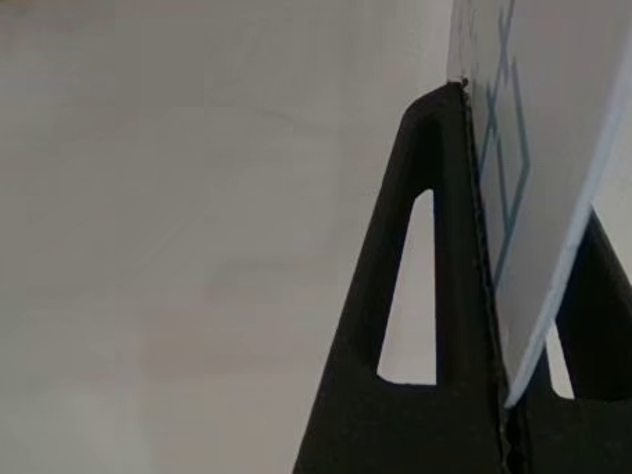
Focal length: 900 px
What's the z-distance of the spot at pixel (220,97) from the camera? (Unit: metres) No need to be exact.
0.21 metres
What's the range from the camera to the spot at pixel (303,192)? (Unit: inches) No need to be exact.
9 inches
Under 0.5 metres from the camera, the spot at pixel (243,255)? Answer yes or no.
Yes
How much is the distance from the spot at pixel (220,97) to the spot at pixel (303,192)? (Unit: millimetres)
32 millimetres
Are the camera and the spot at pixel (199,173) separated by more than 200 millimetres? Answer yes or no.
Yes
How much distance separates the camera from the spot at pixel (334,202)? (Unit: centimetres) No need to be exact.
22 centimetres
